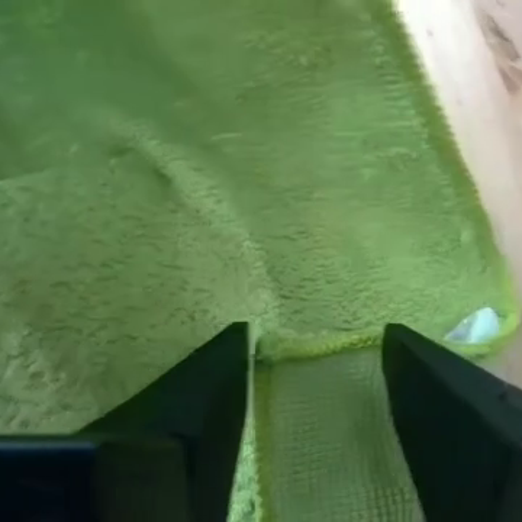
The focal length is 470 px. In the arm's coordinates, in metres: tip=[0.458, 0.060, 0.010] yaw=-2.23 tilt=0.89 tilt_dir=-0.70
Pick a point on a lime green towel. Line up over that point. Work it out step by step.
Lime green towel: pixel (125, 173)
Where the gripper would land: (317, 367)
Error right in the image ≈ -0.057 m
Error up in the image ≈ 0.057 m
Image right, in the arm's axes = (cos(yaw), sin(yaw)) = (cos(-2.23), sin(-2.23)) = (-0.612, -0.790)
Image up, in the arm's axes = (-sin(yaw), cos(yaw)) = (0.790, -0.612)
Move = error right × image right + error up × image up = -0.057 × (-0.612, -0.790) + 0.057 × (0.790, -0.612) = (0.080, 0.010) m
Goal = tip + move = (0.458, 0.060) + (0.080, 0.010) = (0.538, 0.070) m
Length of the move = √(0.080² + 0.010²) = 0.081 m
Lined up to begin with (within 0.02 m)? 0.081 ≥ 0.02, so no
